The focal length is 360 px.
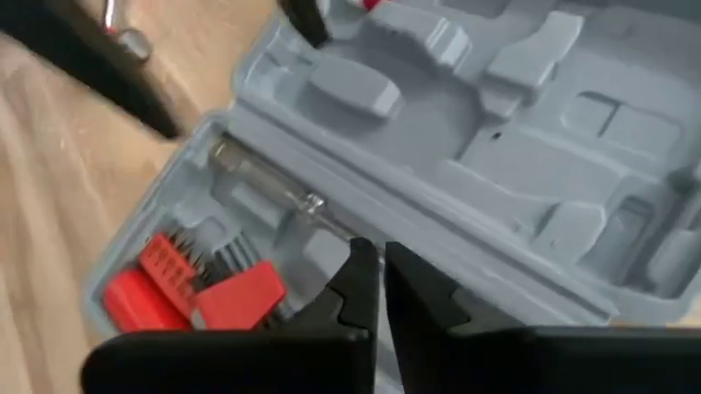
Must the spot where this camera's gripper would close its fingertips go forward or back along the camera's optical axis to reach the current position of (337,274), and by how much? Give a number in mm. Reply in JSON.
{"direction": "back", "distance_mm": 28}

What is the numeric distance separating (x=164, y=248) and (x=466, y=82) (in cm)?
16.3

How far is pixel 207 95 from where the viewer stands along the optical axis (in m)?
0.223

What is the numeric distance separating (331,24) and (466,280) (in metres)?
0.153

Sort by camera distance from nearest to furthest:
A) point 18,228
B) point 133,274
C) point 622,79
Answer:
point 622,79 < point 133,274 < point 18,228

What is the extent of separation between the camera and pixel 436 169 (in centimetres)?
14.6

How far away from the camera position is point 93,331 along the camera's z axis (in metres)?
0.199

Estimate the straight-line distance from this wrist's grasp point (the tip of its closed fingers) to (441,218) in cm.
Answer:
3.5

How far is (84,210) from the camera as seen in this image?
0.231 m

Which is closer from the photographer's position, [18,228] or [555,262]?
[555,262]

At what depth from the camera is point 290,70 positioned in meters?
0.198

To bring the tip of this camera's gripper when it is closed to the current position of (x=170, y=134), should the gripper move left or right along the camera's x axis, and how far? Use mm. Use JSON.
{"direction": "left", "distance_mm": 58}

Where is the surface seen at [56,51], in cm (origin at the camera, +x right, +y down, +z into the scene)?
(-6.4, -3.2, 7.7)

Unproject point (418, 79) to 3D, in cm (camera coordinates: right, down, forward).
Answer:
(3.2, -5.5, 16.6)

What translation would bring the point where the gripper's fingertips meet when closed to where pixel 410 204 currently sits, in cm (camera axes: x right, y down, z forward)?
(1.3, -1.6, 3.1)

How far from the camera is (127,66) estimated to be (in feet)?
0.295

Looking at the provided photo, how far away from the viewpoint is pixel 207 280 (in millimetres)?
163

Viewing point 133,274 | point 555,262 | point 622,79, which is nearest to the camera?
point 555,262

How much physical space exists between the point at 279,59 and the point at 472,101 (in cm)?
11.1

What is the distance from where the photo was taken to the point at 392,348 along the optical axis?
129mm

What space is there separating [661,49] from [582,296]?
9.8cm

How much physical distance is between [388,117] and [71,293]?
21.4cm

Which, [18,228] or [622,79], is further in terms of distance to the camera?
[18,228]

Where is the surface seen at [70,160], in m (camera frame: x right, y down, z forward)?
(-0.200, -0.027, 0.252)

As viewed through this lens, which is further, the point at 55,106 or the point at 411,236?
the point at 55,106

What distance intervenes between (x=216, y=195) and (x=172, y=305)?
5.8 centimetres

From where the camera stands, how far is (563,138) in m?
0.136
